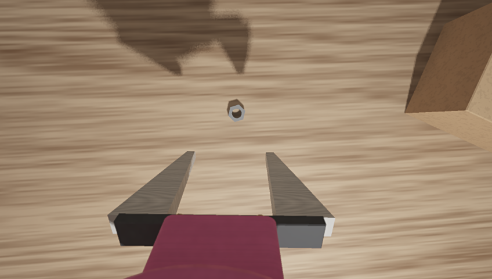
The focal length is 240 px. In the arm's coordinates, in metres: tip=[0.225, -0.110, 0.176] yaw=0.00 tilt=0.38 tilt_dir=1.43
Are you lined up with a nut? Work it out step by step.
Nut: at (240, 109)
Spot straight below the gripper: (230, 143)
Error right in the image ≈ 0.010 m
Error up in the image ≈ 0.036 m
Image right, in the arm's axes = (cos(yaw), sin(yaw)) = (cos(0.00), sin(0.00)) = (1.000, 0.000)
Image up, in the arm's axes = (-sin(yaw), cos(yaw)) = (0.000, 1.000)
Move = error right × image right + error up × image up = 0.010 × (1.000, 0.000) + 0.036 × (0.000, 1.000) = (0.010, 0.036) m
Target = tip + move = (0.225, -0.110) + (0.010, 0.036) = (0.235, -0.074) m
Distance to move = √(0.010² + 0.036²) = 0.037 m
Lined up (within 0.02 m)? 0.037 ≥ 0.02, so no
